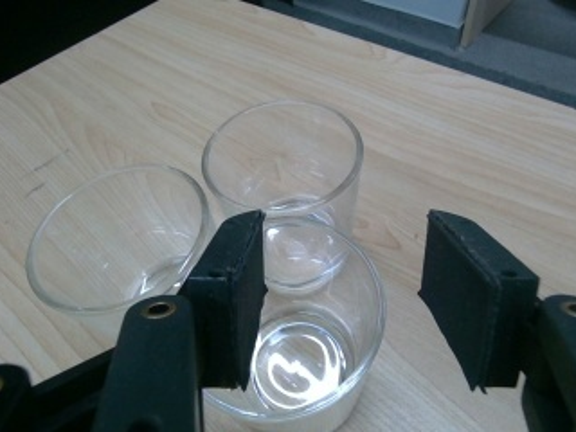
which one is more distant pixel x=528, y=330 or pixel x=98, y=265 pixel x=98, y=265
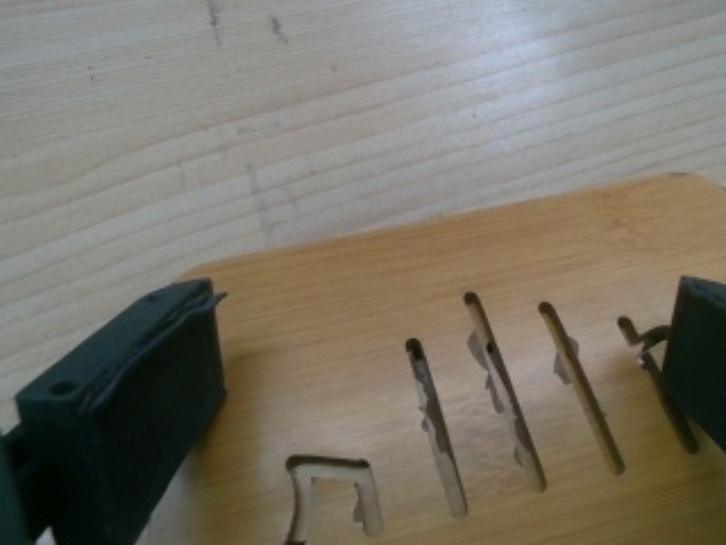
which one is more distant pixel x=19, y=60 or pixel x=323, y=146 pixel x=19, y=60
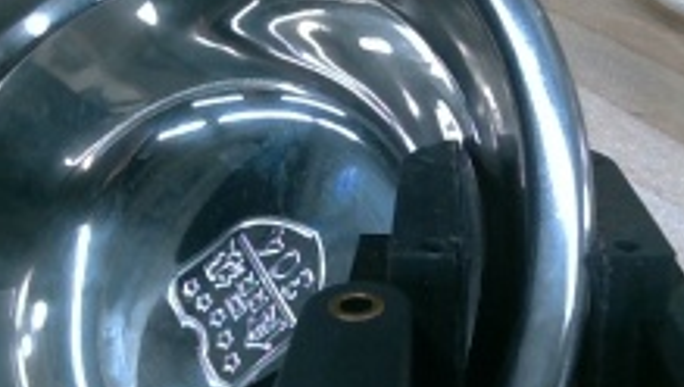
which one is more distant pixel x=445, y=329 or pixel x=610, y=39 pixel x=610, y=39
